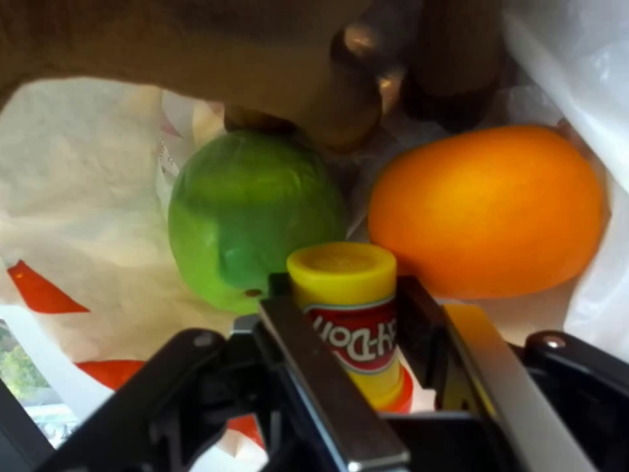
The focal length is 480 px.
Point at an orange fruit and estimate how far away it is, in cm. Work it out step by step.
Position in the image: (488, 214)
Opposite edges: (474, 131), (500, 297)
Size in pixels = √((500 − 474)² + (297 − 131)²) = 168 px
Physical size ≈ 5.3 cm
Depth = focal length × physical size ÷ size in pixels = 480 × 5.3 ÷ 168 = 15.1 cm
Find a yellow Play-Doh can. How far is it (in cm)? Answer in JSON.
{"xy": [360, 332], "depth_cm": 14.5}
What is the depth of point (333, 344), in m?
0.146
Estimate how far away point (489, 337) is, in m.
0.122
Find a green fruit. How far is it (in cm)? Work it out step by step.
Position in the image: (247, 210)
Opposite edges: (179, 271), (317, 156)
Size in pixels = √((317 − 179)² + (271 − 156)²) = 180 px
Physical size ≈ 6.8 cm
Depth = focal length × physical size ÷ size in pixels = 480 × 6.8 ÷ 180 = 18.1 cm
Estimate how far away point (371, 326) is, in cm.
14.5
